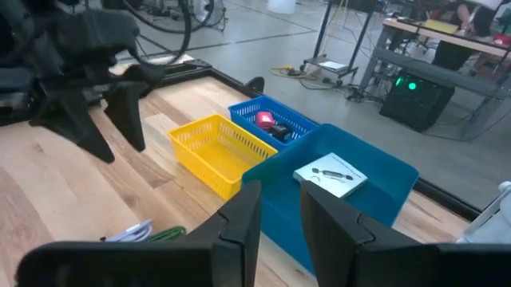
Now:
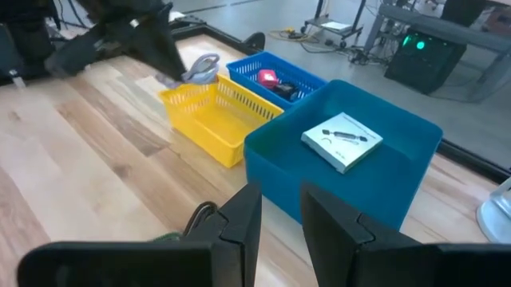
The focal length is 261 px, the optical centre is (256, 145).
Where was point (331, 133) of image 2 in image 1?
[320, 172]
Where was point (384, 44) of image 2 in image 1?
[378, 83]
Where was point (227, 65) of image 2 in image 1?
[229, 108]
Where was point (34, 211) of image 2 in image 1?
[52, 235]
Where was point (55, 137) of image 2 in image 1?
[73, 168]
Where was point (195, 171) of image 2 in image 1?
[196, 203]
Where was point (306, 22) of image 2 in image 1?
[305, 61]
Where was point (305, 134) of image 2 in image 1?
[296, 172]
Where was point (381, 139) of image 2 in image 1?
[365, 178]
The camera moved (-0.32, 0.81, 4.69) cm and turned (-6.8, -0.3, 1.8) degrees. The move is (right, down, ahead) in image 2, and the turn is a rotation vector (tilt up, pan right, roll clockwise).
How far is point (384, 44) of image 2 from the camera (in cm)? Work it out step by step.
Same point in image 1: (378, 83)
Lens distortion: small
With the camera's turn undone = (378, 83) rotated by (6.8, 0.3, -1.8) degrees = (382, 45)
Disparity in x = 382 - 384 = -2 px, too small to triangulate
Depth by eye ≈ 285.9 cm
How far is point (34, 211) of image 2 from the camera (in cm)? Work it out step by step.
Same point in image 1: (52, 235)
Lens distortion: small
With the camera's turn undone = (52, 235) rotated by (6.8, 0.3, -1.8) degrees = (63, 207)
Disparity in x = 63 - 34 = 29 px
Pixels from centre = 63 - 256 = -193 px
Depth = (focal length × move right - pixels from centre × move ahead) / disparity = (261 × (-0.32) - (-193) × 4.69) / 29 = (-83.52 - (-905.17)) / 29 = 821.65 / 29 = 28.3 cm
